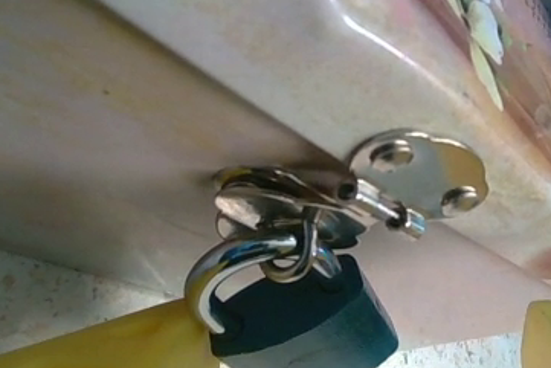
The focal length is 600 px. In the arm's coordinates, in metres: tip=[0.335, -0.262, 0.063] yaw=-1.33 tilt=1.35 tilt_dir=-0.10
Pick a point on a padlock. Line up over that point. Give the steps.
Padlock: at (299, 338)
Spot straight below the gripper: (371, 330)
Error right in the picture: about -0.015 m
Error up in the picture: about -0.006 m
Picture right, in the arm's axes = (cos(yaw), sin(yaw)) = (cos(-1.33), sin(-1.33)) = (0.238, -0.971)
Picture up, in the arm's axes = (-sin(yaw), cos(yaw)) = (0.971, 0.238)
Move = error right * picture right + error up * picture up = -0.015 * (0.238, -0.971) + (-0.006) * (0.971, 0.238) = (-0.009, 0.013) m
Goal = tip + move = (0.335, -0.262) + (-0.009, 0.013) = (0.326, -0.249) m
Distance to move = sqrt((-0.009)^2 + 0.013^2) = 0.016 m
Lined up before moving (within 0.02 m)? 0.016 < 0.02, so yes
